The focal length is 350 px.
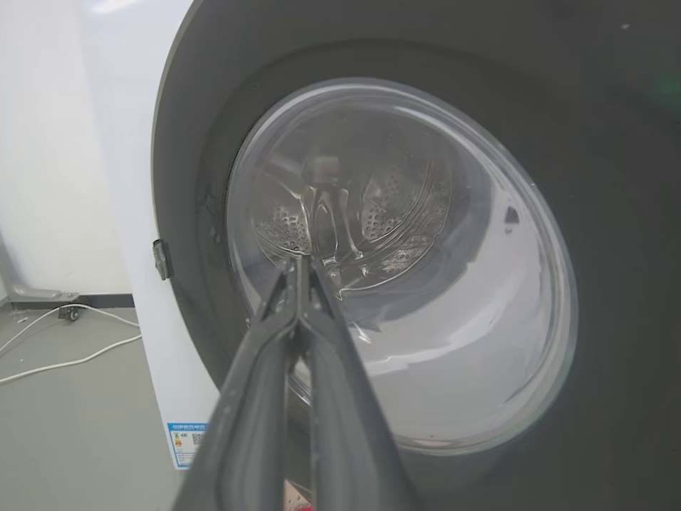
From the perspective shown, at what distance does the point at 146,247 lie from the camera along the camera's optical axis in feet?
1.358

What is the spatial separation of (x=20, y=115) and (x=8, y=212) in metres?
0.303

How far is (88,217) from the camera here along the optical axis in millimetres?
963

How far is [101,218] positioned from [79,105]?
0.319 metres

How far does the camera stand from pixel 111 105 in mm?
349

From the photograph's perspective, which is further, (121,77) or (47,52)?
(47,52)

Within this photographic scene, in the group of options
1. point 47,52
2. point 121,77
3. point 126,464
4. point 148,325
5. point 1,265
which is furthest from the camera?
point 1,265

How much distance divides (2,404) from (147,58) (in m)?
0.912

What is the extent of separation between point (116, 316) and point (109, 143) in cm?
89.7

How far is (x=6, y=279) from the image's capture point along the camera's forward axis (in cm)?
98.6

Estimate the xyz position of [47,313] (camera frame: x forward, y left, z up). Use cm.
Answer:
(103.8, 96.0, -19.3)

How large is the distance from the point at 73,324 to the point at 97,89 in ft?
3.202

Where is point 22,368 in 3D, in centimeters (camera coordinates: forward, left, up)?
(83.4, 84.9, -30.6)

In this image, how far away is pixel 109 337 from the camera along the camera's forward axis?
96.5 centimetres

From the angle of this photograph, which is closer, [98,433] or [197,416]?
[197,416]

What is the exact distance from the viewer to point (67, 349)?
0.909m

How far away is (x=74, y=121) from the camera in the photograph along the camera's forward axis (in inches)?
33.43

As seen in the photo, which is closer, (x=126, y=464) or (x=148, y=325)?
(x=148, y=325)

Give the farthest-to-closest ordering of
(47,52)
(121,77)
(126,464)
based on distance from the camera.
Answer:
1. (47,52)
2. (126,464)
3. (121,77)

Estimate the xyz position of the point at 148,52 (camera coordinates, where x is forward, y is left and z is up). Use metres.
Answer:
(0.335, 0.200, 0.212)

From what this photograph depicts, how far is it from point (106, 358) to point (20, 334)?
352 millimetres

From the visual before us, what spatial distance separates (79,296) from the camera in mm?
1058

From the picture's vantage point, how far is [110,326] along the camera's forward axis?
3.307 feet
